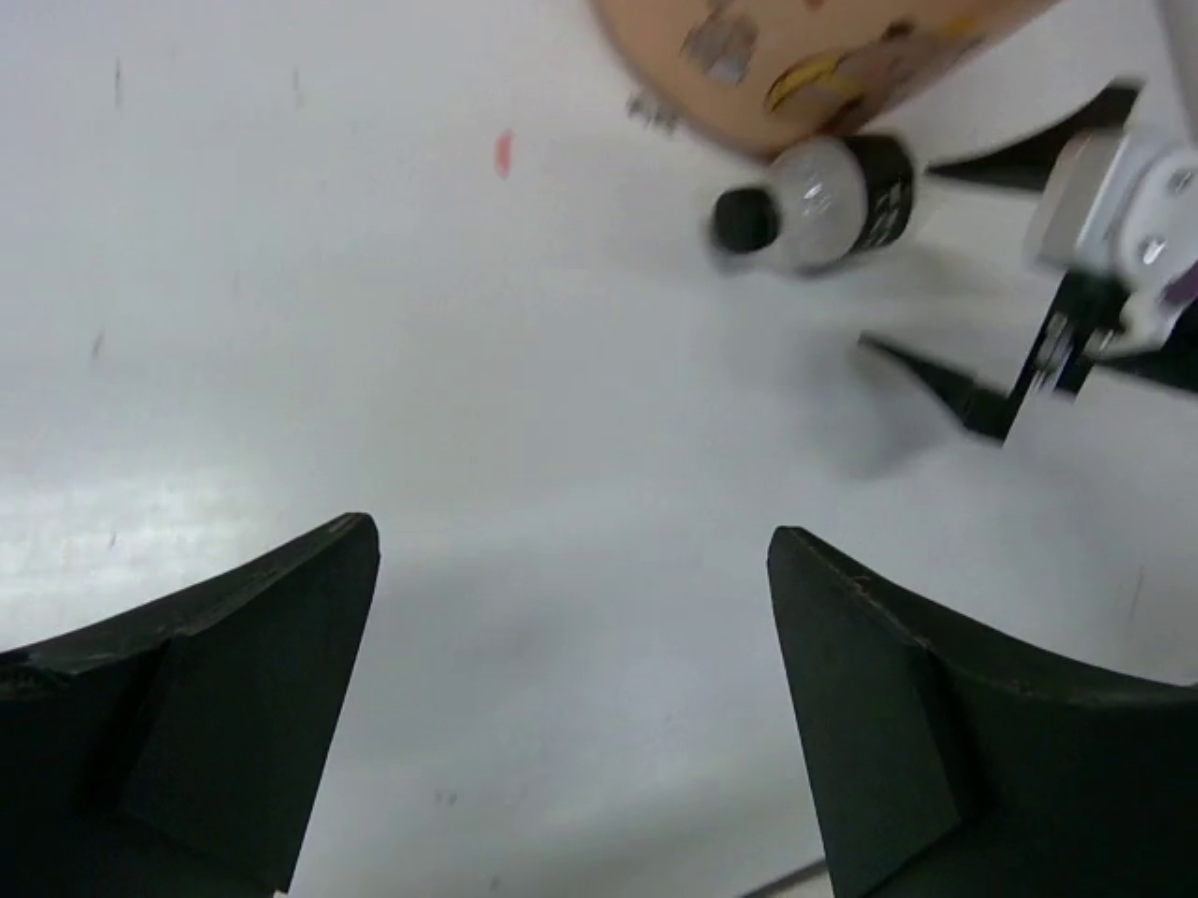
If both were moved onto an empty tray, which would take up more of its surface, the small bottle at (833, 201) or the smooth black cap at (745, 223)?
the small bottle
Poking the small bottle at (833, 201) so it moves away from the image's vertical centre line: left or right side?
left
